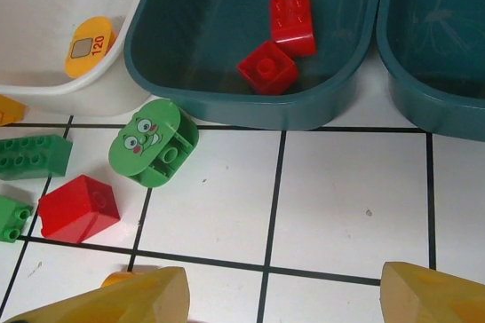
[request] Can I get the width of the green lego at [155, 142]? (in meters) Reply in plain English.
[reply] The green lego at [155, 142] measures 0.059 m across.
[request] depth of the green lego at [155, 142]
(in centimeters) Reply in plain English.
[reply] Relative to the camera, the green lego at [155, 142] sits at a depth of 24.4 cm.
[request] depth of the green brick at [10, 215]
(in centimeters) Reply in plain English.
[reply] The green brick at [10, 215] sits 27.1 cm from the camera.
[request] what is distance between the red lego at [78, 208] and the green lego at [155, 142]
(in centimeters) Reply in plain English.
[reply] Measured point to point, the red lego at [78, 208] and the green lego at [155, 142] are 6.9 cm apart.
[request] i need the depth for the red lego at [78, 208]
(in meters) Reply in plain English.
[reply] From the viewpoint of this photo, the red lego at [78, 208] is 0.239 m away.
